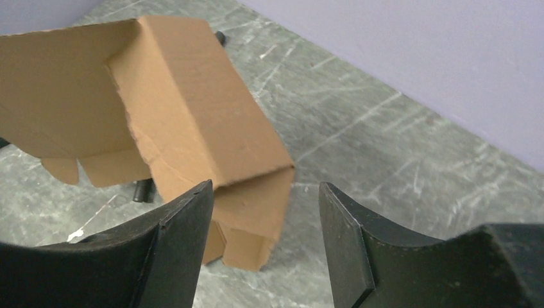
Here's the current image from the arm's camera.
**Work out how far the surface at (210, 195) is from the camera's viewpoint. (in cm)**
13.7

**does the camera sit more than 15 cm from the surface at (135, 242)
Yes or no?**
No

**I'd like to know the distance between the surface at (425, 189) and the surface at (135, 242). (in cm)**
46.0

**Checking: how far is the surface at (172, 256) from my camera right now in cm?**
8.9

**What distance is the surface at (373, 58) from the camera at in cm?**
51.4

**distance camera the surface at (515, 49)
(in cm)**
33.9

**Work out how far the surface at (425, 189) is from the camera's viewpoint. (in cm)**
44.0

